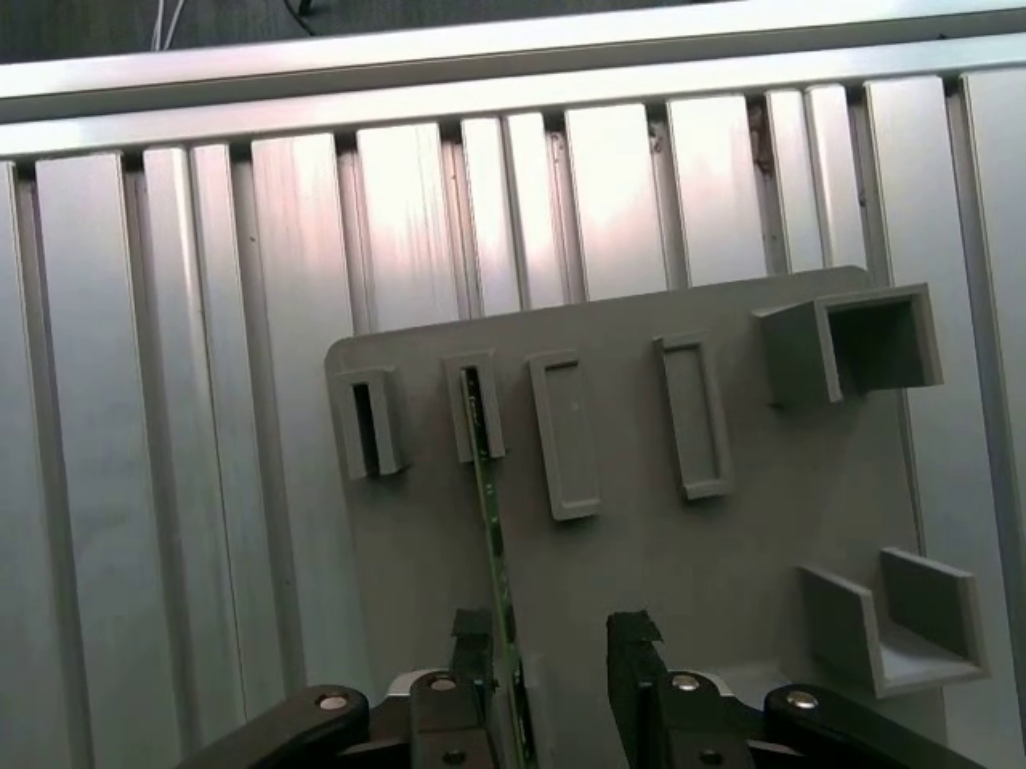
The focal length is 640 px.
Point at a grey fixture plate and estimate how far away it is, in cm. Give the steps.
Pixel: (799, 487)
Endpoints: (358, 571), (908, 489)
Size in pixels = √((908 - 358)² + (571 - 489)²) = 556 px
Real size ≈ 20.6 cm
Depth = focal length × real size / size in pixels = 640 × 20.6 / 556 = 23.7 cm
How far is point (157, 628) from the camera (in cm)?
23.1
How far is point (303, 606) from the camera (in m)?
0.23
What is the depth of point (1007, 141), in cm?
24.8
